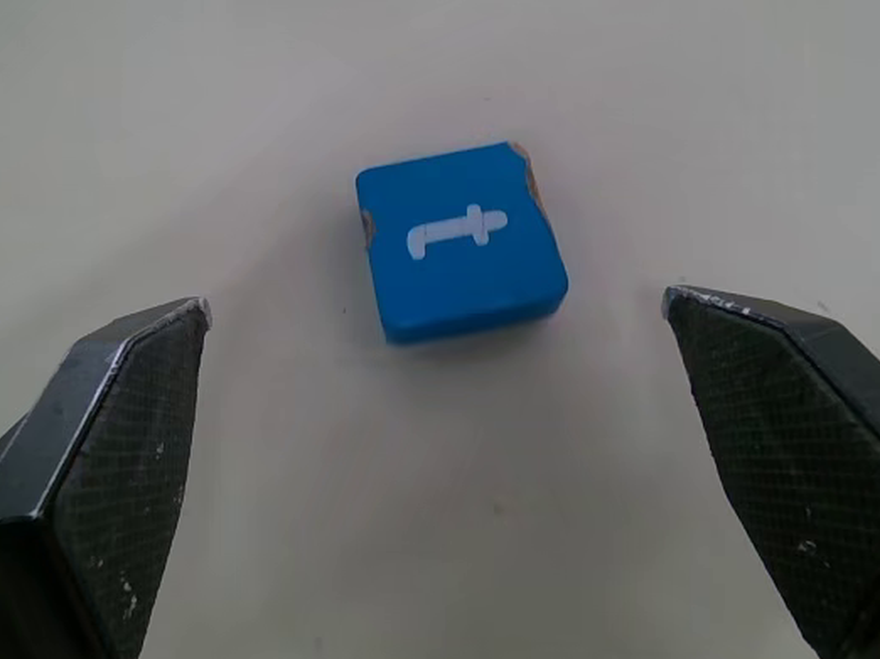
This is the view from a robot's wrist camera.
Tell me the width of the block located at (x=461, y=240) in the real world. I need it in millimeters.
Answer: 29 millimeters.
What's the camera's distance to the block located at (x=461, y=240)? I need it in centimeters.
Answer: 10.6 centimeters.
